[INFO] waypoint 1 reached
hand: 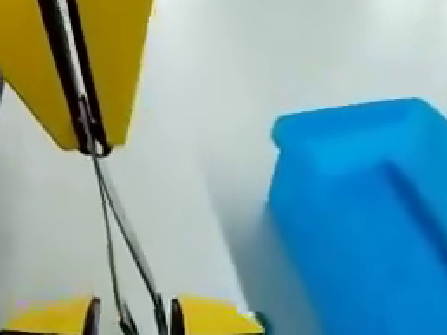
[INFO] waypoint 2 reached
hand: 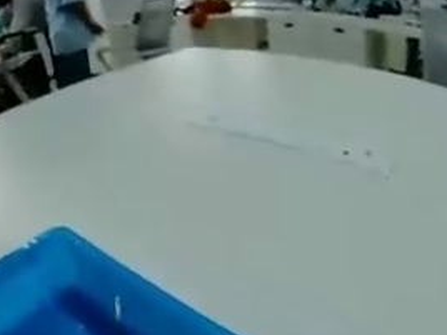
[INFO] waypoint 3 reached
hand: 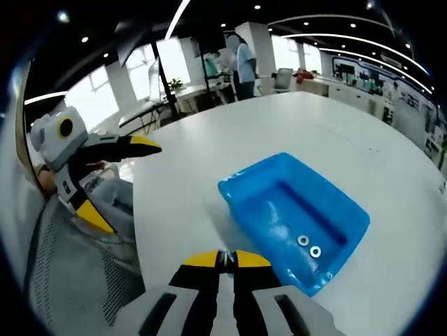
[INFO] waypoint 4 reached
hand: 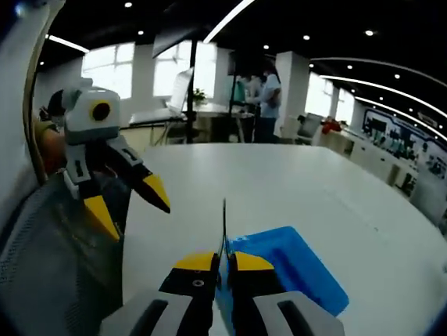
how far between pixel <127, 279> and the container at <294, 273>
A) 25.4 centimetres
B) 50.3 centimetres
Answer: A) 25.4 centimetres
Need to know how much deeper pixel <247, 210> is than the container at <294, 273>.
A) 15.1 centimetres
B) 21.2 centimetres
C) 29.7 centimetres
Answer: A) 15.1 centimetres
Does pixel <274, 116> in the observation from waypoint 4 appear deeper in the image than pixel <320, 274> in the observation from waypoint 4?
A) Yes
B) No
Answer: A) Yes
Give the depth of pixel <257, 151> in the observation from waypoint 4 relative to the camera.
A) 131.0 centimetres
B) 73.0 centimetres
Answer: B) 73.0 centimetres
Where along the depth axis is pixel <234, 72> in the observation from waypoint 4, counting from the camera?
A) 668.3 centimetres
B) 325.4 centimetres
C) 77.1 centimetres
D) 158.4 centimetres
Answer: D) 158.4 centimetres
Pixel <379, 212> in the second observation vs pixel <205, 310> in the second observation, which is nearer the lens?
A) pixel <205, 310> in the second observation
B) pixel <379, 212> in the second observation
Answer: A) pixel <205, 310> in the second observation
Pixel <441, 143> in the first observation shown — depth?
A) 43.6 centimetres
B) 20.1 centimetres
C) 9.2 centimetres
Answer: B) 20.1 centimetres
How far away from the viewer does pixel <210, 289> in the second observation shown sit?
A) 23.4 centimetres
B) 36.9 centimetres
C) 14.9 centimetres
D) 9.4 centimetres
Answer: A) 23.4 centimetres
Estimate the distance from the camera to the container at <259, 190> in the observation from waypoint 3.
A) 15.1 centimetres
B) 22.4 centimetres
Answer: B) 22.4 centimetres
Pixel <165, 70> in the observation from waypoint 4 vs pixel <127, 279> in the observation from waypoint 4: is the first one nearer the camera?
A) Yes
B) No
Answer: B) No
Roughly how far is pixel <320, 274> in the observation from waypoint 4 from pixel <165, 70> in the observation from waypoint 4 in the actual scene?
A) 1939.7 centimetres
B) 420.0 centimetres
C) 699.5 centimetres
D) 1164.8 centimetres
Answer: B) 420.0 centimetres
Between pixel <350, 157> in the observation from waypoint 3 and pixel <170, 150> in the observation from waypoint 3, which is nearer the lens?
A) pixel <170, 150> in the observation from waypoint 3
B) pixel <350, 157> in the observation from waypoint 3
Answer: B) pixel <350, 157> in the observation from waypoint 3
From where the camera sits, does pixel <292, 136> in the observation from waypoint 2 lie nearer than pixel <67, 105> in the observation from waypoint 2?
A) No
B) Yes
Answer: B) Yes
